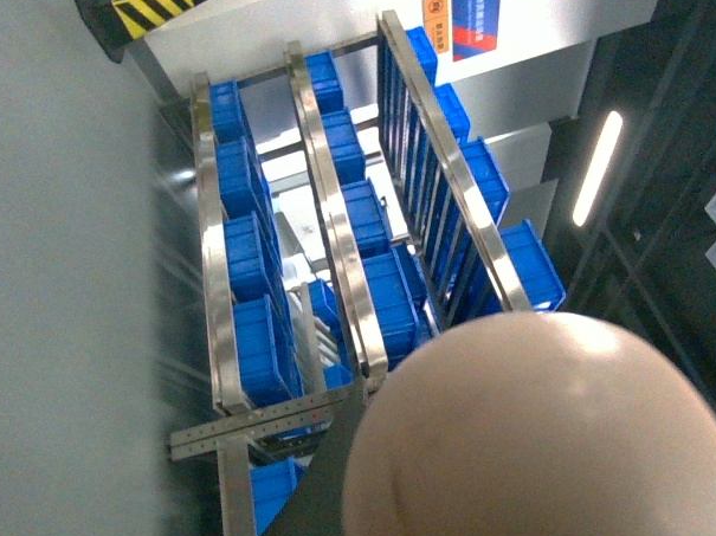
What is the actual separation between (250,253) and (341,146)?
26.00 inches

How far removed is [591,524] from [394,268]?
181.6 centimetres

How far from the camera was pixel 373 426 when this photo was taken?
0.088 meters

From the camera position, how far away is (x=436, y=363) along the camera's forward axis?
0.086 metres

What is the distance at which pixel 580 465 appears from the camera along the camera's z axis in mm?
68

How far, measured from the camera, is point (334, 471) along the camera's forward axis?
0.100m

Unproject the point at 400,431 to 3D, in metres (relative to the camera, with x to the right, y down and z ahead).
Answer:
(0.007, 0.029, 0.082)

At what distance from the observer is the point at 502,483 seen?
6.9cm

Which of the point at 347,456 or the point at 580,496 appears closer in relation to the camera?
the point at 580,496

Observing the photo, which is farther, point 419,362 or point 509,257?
point 509,257

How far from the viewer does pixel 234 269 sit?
6.584ft

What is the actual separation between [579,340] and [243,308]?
191.0 cm

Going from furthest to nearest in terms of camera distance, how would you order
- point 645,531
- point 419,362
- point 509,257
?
point 509,257
point 419,362
point 645,531

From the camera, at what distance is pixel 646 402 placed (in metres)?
0.073

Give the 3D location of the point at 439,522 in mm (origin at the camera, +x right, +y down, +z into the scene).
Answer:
(12, 39, 71)

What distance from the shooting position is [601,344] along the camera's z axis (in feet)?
0.264

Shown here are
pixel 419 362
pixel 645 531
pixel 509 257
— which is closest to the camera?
pixel 645 531

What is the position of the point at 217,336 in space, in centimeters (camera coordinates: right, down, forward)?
(-53.4, 26.1, 179.7)

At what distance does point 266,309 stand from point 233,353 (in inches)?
8.78

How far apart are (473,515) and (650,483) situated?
2.5 cm

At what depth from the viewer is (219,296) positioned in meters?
1.899

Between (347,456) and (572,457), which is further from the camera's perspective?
(347,456)

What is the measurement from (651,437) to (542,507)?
2.0 centimetres
